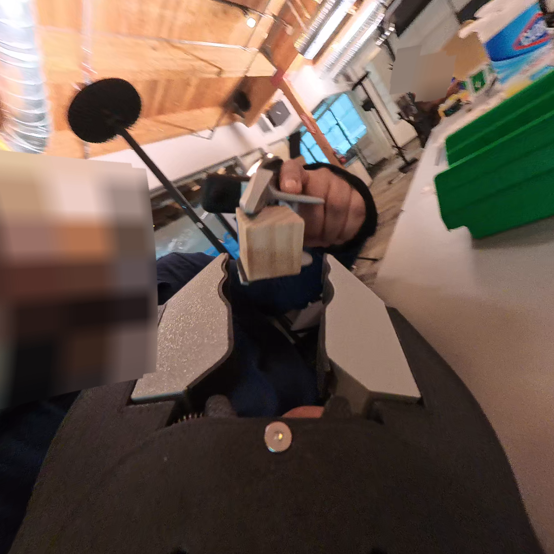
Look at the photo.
Quick check: how far is the rod at (x=105, y=110) from the table at (x=449, y=299), in centimetres? Use a full sentence.
The rod at (x=105, y=110) and the table at (x=449, y=299) are 169.8 centimetres apart.
Quick check: how far is the spot at pixel (x=176, y=59) from the spot at pixel (x=493, y=398), in centimetres? Use a full sentence.
The spot at pixel (x=176, y=59) and the spot at pixel (x=493, y=398) are 426.4 centimetres apart.
Quick check: how far is the spot at pixel (x=496, y=49) from the spot at pixel (x=535, y=419), in centimetres? Use a full sentence.
The spot at pixel (x=496, y=49) and the spot at pixel (x=535, y=419) are 73.0 centimetres apart.
Quick check: how far is the spot at pixel (x=525, y=294) from the spot at pixel (x=315, y=130), in centimetres? Use a full sentence.
The spot at pixel (x=525, y=294) and the spot at pixel (x=315, y=130) are 552.7 centimetres apart.
What is the depth value of the spot at pixel (x=535, y=419), in centimetres? Use a full sentence.
The spot at pixel (x=535, y=419) appears at a camera distance of 13.3 centimetres.
camera to the rod at (x=105, y=110) distance pls
Measure in centimetres. Use a full sentence.
The distance from the camera to the rod at (x=105, y=110) is 121.1 centimetres.
If you measured from the camera, would the spot at pixel (x=176, y=59) or the spot at pixel (x=493, y=398) be closer? Use a full sentence.
Out of the spot at pixel (x=176, y=59) and the spot at pixel (x=493, y=398), closest to the camera is the spot at pixel (x=493, y=398).
How much deeper does the spot at pixel (x=412, y=291) sit in the image than the spot at pixel (x=525, y=294), in centimetres? Use a full sentence.
The camera's distance to the spot at pixel (x=412, y=291) is greater than its distance to the spot at pixel (x=525, y=294) by 9.7 centimetres.
